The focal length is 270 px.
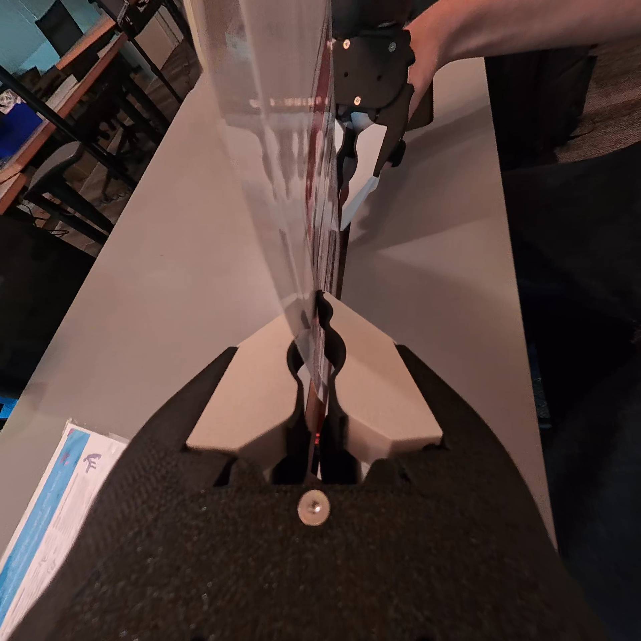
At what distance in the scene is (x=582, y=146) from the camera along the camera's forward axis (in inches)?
37.89

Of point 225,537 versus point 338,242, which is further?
point 338,242

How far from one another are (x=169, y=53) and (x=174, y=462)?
22.192 feet

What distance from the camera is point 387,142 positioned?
24.8 centimetres

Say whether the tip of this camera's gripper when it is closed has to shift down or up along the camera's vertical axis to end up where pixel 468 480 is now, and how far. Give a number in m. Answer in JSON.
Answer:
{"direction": "down", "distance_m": 0.049}

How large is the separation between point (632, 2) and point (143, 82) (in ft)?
19.453

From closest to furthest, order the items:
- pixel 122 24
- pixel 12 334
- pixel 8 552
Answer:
pixel 8 552 → pixel 12 334 → pixel 122 24

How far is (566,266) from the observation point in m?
0.335

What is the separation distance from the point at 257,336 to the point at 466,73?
1.553 ft

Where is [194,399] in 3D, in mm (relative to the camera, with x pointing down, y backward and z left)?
(22, -76, 36)

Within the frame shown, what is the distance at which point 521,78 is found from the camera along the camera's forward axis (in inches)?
34.02

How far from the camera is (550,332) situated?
0.376m

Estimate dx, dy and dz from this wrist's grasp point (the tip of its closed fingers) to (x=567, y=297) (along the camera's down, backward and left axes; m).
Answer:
(-0.015, -0.191, -0.316)

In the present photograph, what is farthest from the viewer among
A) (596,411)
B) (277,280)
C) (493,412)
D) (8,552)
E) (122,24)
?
(122,24)

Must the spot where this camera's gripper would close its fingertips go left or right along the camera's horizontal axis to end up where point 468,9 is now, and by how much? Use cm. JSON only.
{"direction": "right", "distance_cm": 13.3}

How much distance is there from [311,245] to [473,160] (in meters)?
0.289

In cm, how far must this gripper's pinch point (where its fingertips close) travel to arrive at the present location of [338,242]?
16.5

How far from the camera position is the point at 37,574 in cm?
30.5

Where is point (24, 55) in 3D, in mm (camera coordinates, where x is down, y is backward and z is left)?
(-2903, -2951, 3244)

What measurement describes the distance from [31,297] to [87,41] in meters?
2.124

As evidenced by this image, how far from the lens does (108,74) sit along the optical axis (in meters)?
1.659

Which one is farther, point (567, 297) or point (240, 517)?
point (567, 297)

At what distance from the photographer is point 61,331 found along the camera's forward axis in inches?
20.72

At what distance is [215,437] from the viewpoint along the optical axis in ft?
0.216

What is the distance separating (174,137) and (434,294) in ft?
2.679

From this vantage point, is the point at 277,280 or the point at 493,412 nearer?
the point at 277,280

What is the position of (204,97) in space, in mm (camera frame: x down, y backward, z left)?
(-619, -746, 322)
